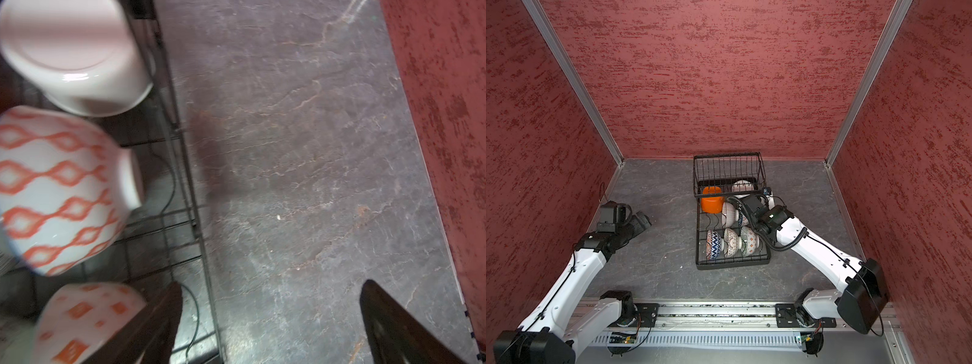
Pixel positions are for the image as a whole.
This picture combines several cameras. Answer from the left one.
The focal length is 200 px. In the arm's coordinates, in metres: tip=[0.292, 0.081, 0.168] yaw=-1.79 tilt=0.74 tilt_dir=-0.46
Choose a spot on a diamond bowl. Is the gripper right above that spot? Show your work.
Diamond bowl: at (53, 189)
Going straight down, the gripper lands at: (241, 257)
Error right in the picture ≈ -0.121 m
Error up in the picture ≈ 0.048 m
Picture right, in the arm's axes = (cos(yaw), sin(yaw)) = (cos(-1.79), sin(-1.79)) = (-0.217, -0.976)
Picture up, in the arm's axes = (-sin(yaw), cos(yaw)) = (0.976, -0.217)
Move = error right * picture right + error up * picture up = -0.121 * (-0.217, -0.976) + 0.048 * (0.976, -0.217) = (0.073, 0.108) m
Target = tip + move = (0.292, 0.081) + (0.073, 0.108) = (0.365, 0.189) m
Length of the move = sqrt(0.073^2 + 0.108^2) = 0.130 m
Lined up (within 0.02 m)? 0.130 >= 0.02, so no
